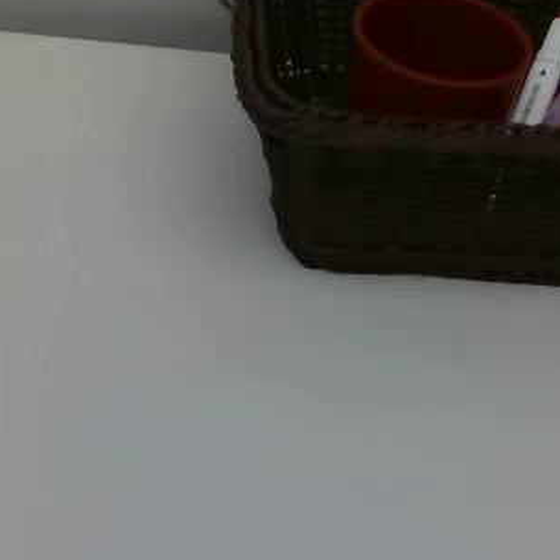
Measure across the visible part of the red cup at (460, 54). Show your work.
True size ≈ 8.4 cm
Edges: (354, 48), (530, 59)
Size in the image = √((530 − 354)² + (59 − 48)²) = 176 px
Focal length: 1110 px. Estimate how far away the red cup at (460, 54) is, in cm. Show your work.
Depth = focal length × true size ÷ size in the image = 1110 × 8.4 ÷ 176 = 53.0 cm
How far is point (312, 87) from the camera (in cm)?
63.3
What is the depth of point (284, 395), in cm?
50.5
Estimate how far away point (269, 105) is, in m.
0.470
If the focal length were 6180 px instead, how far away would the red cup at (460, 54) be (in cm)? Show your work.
Depth = focal length × true size ÷ size in the image = 6180 × 8.4 ÷ 176 = 295.0 cm
